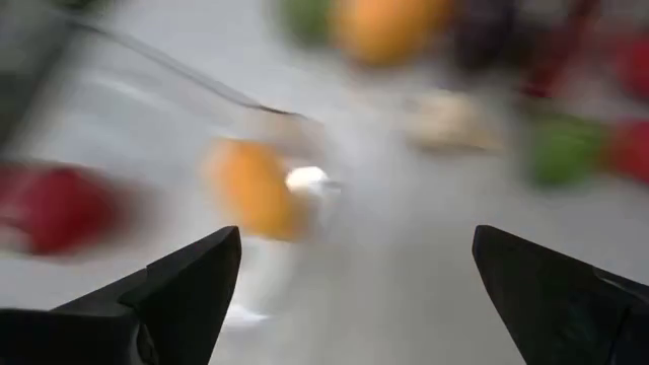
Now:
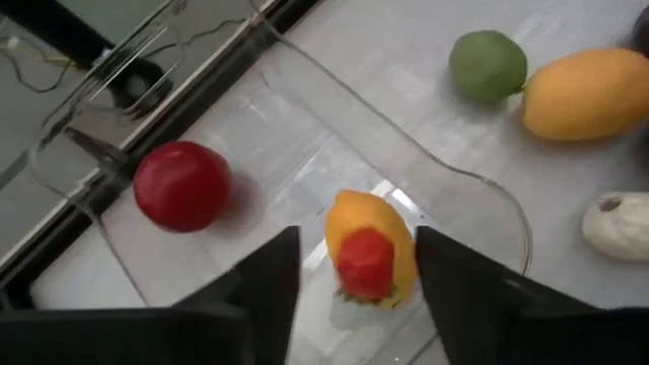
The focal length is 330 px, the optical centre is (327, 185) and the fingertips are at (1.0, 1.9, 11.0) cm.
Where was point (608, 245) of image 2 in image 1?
[424, 141]
